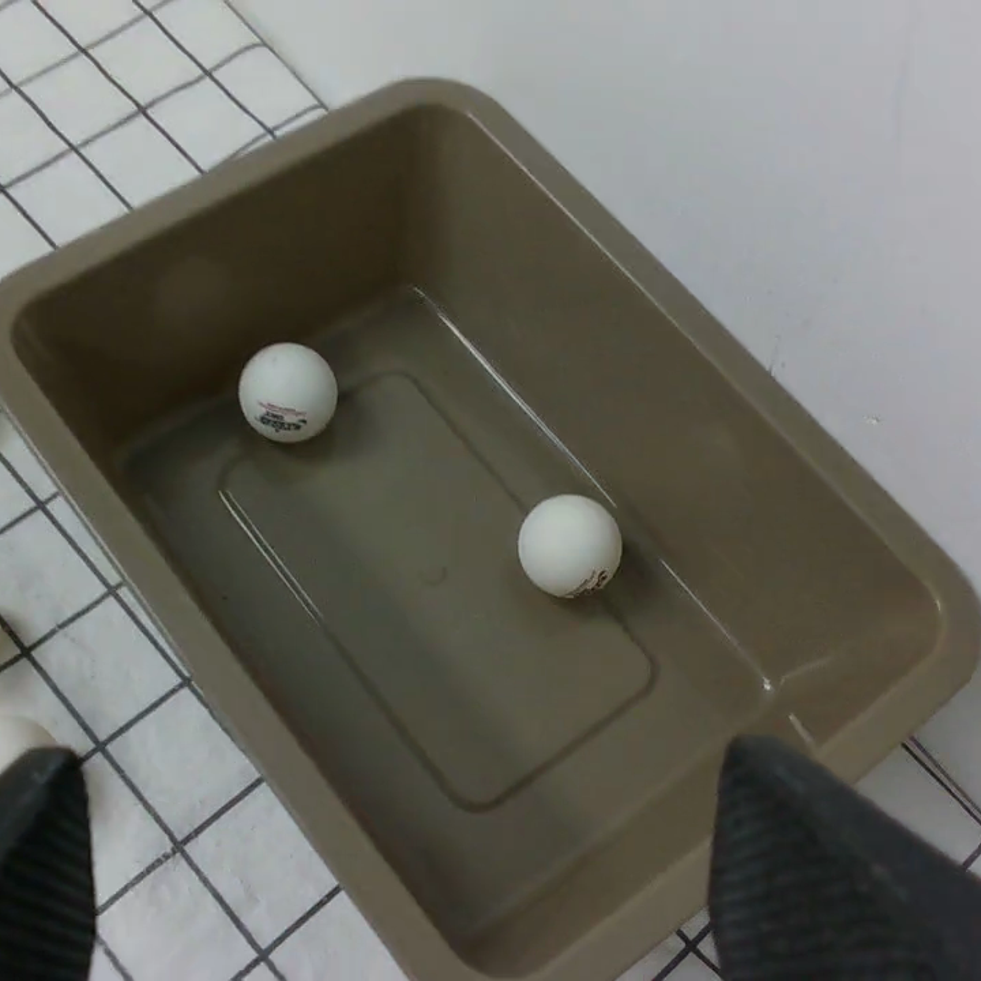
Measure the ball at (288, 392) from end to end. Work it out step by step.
Real span ~ 4.0 cm
Edge pixels: (288, 344), (288, 442)
Span in pixels = 442 - 344 = 98 px
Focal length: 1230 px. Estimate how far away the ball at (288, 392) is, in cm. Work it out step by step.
Depth = focal length * real span / span in pixels = 1230 * 4.0 / 98 = 50.2 cm
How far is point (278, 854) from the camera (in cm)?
44.7
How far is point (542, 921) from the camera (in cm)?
41.8
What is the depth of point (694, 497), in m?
0.486
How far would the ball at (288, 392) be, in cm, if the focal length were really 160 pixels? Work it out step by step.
Depth = focal length * real span / span in pixels = 160 * 4.0 / 98 = 6.5 cm
